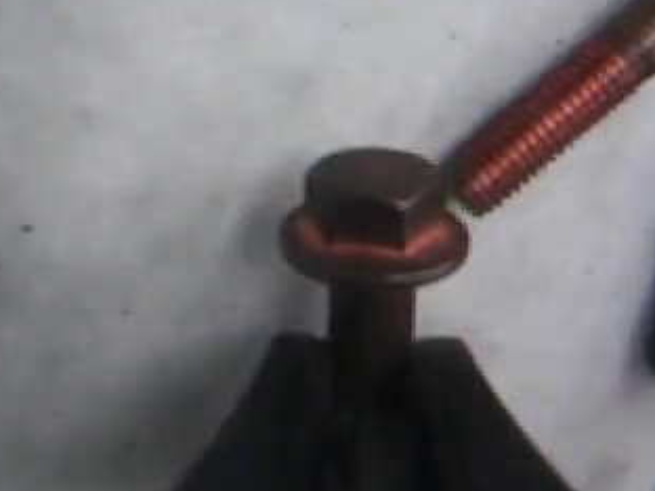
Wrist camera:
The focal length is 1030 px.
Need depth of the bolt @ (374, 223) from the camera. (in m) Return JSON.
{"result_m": 0.101}

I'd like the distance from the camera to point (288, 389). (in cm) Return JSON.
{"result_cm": 10.3}

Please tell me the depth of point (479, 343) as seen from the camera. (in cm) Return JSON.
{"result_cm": 15.5}

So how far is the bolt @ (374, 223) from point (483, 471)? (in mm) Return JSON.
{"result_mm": 26}

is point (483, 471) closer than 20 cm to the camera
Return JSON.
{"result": true}

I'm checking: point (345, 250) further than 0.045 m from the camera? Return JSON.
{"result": true}

